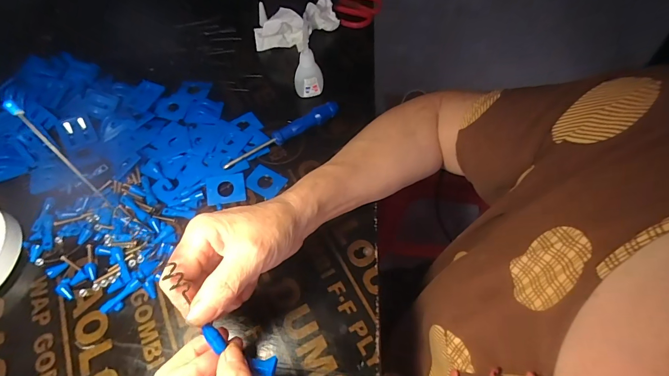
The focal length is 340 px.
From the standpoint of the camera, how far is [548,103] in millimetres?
262

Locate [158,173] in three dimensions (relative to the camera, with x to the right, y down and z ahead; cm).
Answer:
(-19.5, -1.6, 38.0)

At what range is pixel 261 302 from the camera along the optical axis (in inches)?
12.21

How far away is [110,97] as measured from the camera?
43.1cm

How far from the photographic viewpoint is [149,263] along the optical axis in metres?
0.33

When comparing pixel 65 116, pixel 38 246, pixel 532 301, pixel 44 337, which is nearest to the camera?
pixel 532 301

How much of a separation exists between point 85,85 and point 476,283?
20.04 inches

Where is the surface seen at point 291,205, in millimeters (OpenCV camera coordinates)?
(-35, 14, 276)

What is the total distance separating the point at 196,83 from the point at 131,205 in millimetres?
190

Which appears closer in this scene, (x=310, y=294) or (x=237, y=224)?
(x=237, y=224)

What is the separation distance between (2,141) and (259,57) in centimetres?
32.3

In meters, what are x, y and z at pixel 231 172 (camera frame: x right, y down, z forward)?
(-0.115, -0.017, 0.380)

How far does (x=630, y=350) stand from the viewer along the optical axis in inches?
6.82

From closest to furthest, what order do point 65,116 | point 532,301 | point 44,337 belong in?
point 532,301 < point 44,337 < point 65,116

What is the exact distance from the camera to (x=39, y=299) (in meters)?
0.32

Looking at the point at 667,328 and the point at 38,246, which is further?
the point at 38,246

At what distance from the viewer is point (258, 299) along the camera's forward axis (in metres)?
0.31

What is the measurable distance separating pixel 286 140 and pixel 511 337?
0.954ft

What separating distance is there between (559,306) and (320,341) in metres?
0.18

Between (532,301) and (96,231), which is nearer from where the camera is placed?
(532,301)

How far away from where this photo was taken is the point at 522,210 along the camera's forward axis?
26.3 cm

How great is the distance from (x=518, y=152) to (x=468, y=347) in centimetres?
15.9

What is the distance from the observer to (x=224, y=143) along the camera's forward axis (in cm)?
40.6
